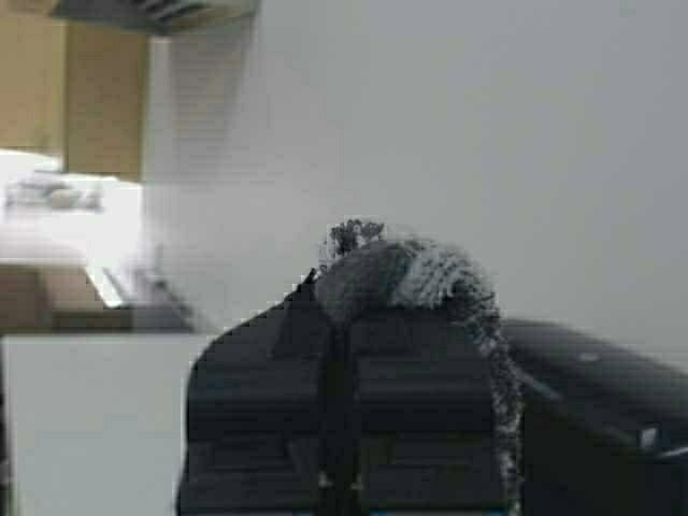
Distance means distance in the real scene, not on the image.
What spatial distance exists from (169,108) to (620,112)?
5.933 ft

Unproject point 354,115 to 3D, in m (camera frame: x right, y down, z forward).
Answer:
(-0.032, -0.214, 1.159)

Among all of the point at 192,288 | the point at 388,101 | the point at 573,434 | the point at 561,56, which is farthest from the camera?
the point at 192,288

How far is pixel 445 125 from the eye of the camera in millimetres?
923

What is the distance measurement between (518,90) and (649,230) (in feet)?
0.787

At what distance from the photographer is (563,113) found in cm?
73.8

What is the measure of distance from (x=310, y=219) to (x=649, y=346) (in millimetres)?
786

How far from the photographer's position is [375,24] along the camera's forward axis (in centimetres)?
108.2

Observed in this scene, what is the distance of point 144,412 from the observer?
132.3 cm

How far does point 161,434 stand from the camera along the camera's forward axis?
1.241 m

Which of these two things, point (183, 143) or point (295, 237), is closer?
point (295, 237)

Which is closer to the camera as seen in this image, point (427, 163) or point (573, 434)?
point (573, 434)

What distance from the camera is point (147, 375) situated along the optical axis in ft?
4.924

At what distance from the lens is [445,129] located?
923mm

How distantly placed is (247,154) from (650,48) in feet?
3.691

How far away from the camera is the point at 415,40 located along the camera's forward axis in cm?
97.9

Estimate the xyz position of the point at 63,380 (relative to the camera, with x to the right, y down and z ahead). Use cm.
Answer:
(-63.6, 28.2, 142.1)

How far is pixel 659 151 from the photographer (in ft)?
2.099

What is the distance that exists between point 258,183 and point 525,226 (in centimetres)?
89.8

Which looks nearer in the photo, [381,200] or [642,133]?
[642,133]

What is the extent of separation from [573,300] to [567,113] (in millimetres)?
200

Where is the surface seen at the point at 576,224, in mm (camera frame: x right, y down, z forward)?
(214, -20, 728)

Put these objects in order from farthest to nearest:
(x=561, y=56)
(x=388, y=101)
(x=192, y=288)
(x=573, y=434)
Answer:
(x=192, y=288) → (x=388, y=101) → (x=561, y=56) → (x=573, y=434)
